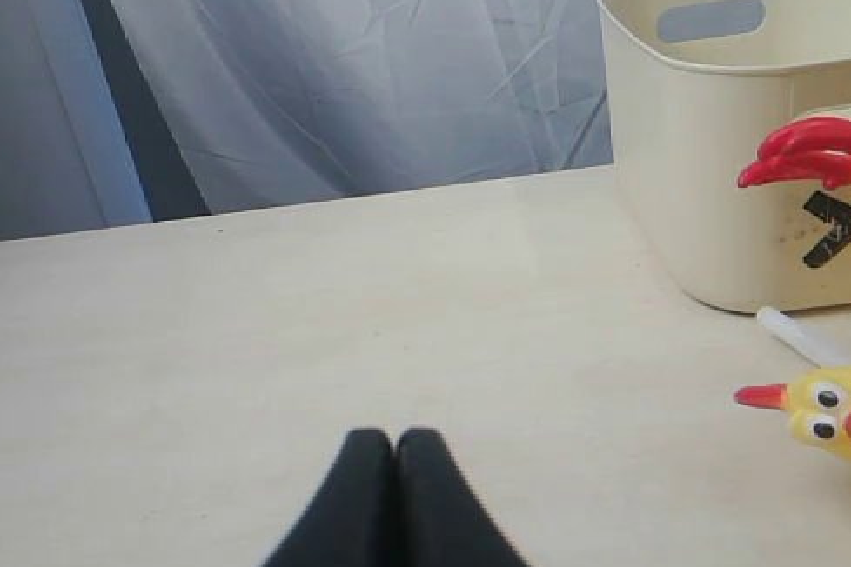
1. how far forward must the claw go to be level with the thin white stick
approximately 29.9 centimeters
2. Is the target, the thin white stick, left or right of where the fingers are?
right
